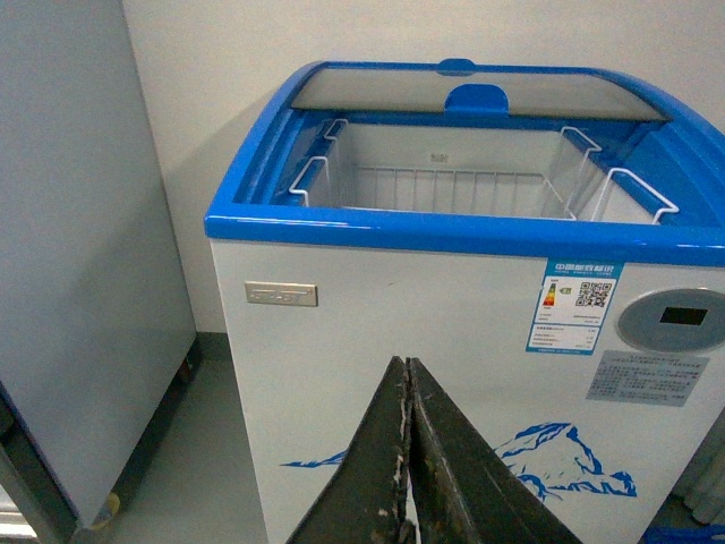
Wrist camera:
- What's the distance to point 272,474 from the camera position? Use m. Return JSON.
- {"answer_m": 0.554}
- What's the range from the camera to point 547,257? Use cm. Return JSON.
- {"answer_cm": 36.1}
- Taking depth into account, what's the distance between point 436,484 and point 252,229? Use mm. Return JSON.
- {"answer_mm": 327}
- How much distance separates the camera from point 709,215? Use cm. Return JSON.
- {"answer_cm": 42.1}
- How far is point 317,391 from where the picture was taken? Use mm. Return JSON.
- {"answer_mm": 471}
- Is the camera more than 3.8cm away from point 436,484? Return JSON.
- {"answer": true}
